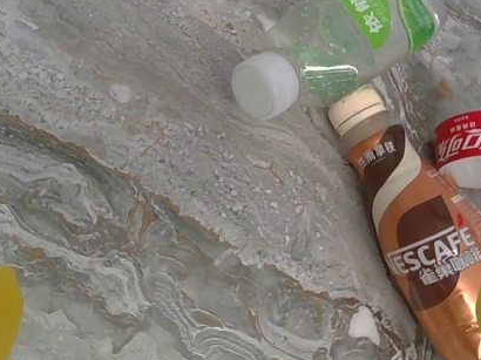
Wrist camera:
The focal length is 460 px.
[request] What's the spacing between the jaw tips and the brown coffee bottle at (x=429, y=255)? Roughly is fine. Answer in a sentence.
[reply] Measured at the fingertips, my distance to the brown coffee bottle at (x=429, y=255) is 17cm.
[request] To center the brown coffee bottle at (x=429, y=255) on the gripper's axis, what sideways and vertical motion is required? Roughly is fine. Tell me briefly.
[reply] Shift 9cm to the right and 9cm down.
